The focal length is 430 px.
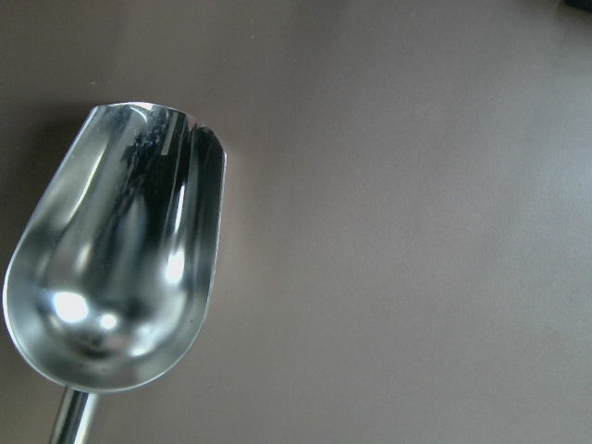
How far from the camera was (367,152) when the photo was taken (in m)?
0.25

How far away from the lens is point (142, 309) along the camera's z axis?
0.23m

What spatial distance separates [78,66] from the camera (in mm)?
229

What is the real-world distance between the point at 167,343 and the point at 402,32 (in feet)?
0.71

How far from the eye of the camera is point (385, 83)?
24.6cm

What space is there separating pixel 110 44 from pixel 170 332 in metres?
0.16

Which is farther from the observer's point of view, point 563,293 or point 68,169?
point 563,293

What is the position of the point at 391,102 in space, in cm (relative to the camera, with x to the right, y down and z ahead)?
(5.5, -6.9, 24.8)

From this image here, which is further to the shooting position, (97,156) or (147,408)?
(147,408)

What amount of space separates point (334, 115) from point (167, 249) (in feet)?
0.40

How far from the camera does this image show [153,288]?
9.25 inches

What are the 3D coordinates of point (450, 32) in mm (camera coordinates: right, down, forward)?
(87, -107, 244)

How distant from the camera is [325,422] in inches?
11.18

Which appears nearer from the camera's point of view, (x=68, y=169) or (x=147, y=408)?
(x=68, y=169)

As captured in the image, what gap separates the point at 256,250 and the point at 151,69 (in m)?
0.12

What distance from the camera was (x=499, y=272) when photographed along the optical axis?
0.903 feet

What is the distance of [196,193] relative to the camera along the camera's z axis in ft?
0.77

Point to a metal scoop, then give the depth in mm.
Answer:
(121, 268), 229 mm
